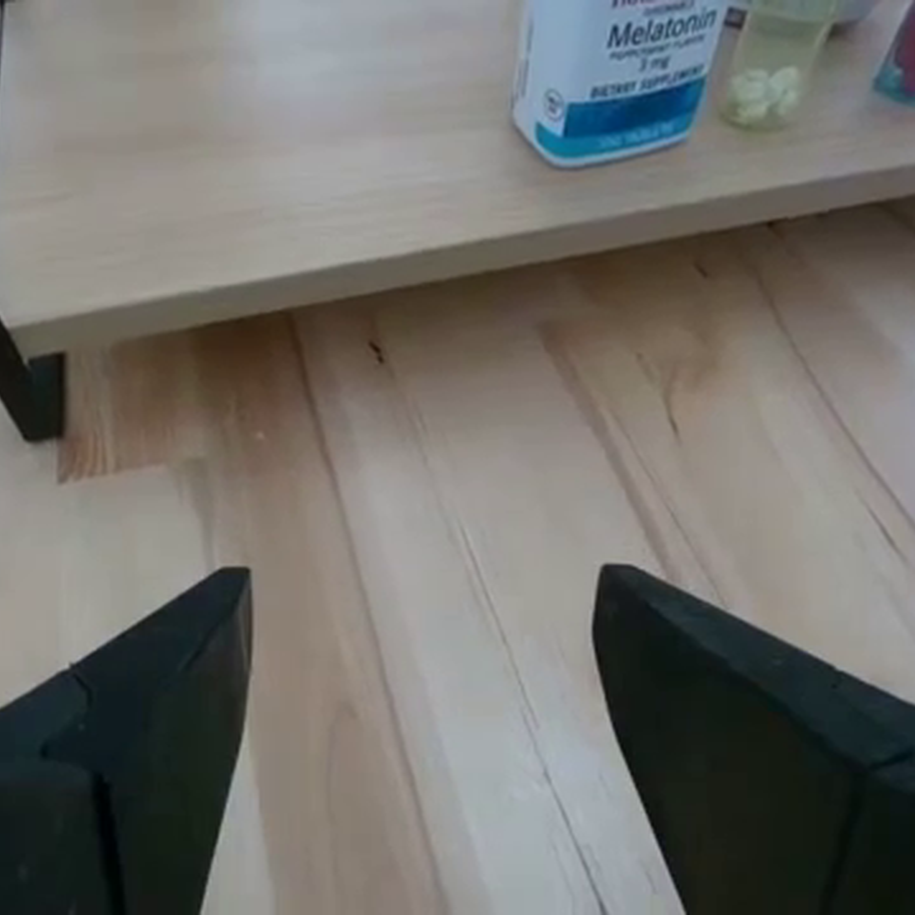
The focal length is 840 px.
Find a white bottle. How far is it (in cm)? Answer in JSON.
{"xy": [613, 52], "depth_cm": 21.8}
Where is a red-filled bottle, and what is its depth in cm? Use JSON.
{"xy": [913, 64], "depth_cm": 25.7}
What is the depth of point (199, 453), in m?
0.25
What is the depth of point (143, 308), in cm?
22.2
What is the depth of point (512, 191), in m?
0.24
